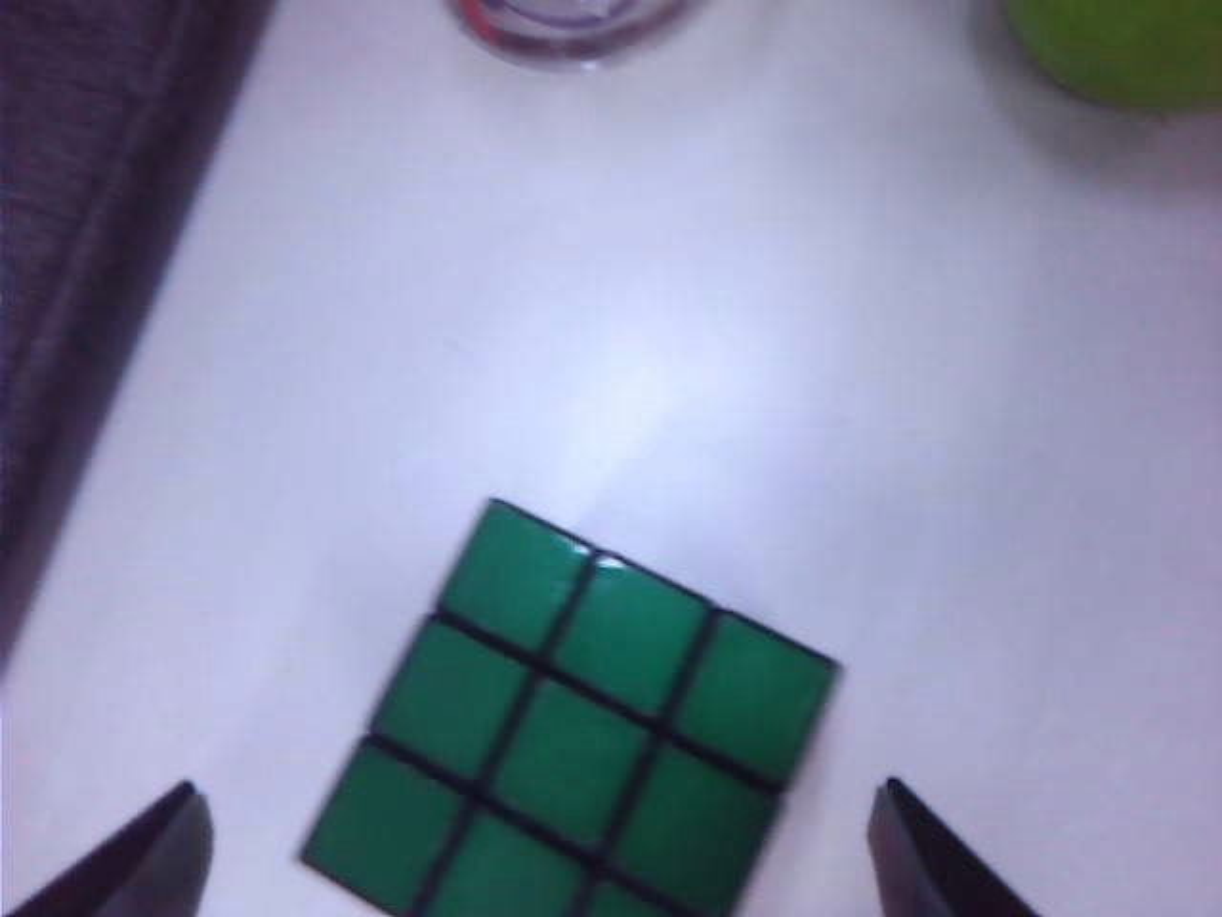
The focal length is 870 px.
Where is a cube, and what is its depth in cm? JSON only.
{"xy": [625, 640], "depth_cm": 12.6}
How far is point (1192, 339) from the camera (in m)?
0.183
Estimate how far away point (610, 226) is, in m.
0.204
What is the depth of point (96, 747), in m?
0.188
